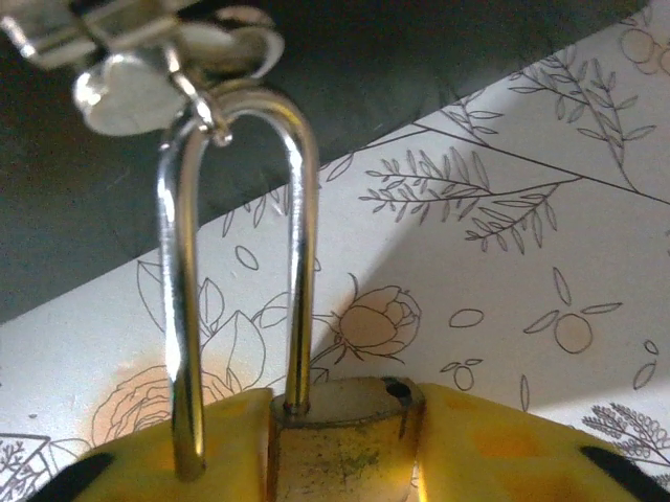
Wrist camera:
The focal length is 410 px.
Looking through the camera, the padlock seen at [345, 440] is about 77 millimeters away.
Measured from the camera, the spot at [128, 197] is 99 millimeters away.
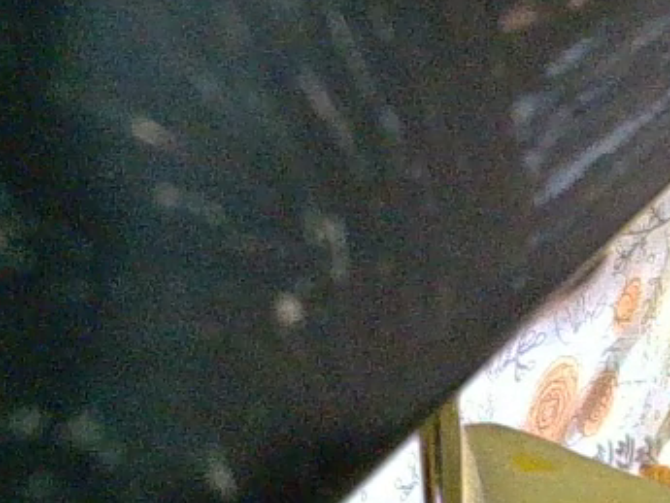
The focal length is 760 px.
Looking through the camera, the spot at [616, 371] is about 290 millimeters away.
Measured from the camera, the spot at [669, 303] is 314 millimeters away.
